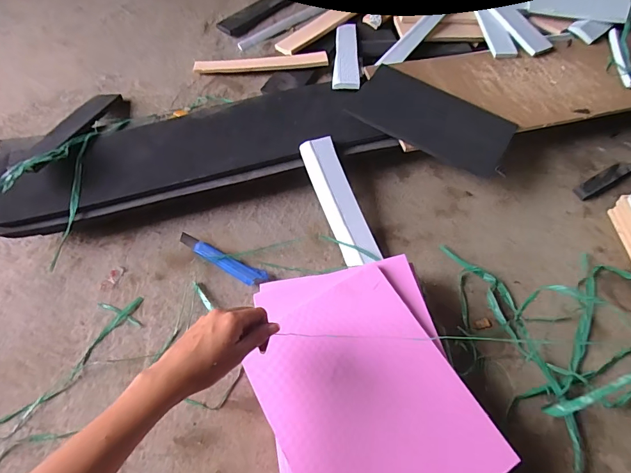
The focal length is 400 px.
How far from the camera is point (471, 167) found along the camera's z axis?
27.30 inches

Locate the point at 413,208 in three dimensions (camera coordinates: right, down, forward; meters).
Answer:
(0.179, -0.052, 0.726)

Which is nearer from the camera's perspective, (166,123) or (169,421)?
(169,421)

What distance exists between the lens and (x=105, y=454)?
0.948 feet

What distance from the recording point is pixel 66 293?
616 millimetres

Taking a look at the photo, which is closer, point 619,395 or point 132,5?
point 619,395

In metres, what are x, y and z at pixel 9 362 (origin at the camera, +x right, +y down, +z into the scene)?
(-0.430, 0.176, 0.558)

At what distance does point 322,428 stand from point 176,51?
2.778 ft

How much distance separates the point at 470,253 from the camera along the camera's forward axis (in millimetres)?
682

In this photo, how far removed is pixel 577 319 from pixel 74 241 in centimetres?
81.3

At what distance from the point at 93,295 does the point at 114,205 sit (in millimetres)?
144

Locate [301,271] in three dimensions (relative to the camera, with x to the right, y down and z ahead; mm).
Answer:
(-22, 58, 647)

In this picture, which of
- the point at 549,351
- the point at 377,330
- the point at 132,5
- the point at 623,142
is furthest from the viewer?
the point at 132,5

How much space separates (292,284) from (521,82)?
0.639 metres

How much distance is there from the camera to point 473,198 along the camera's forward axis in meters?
0.738

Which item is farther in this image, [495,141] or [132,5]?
[132,5]

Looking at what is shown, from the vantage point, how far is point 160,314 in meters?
0.601

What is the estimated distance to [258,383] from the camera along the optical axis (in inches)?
19.18

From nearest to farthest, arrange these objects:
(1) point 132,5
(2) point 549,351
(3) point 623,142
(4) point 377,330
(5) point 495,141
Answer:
(4) point 377,330 → (2) point 549,351 → (5) point 495,141 → (3) point 623,142 → (1) point 132,5

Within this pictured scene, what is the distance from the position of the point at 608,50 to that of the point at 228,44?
32.99 inches

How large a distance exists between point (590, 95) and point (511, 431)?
664 millimetres

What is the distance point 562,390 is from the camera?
0.545 meters

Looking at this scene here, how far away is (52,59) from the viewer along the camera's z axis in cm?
88.0
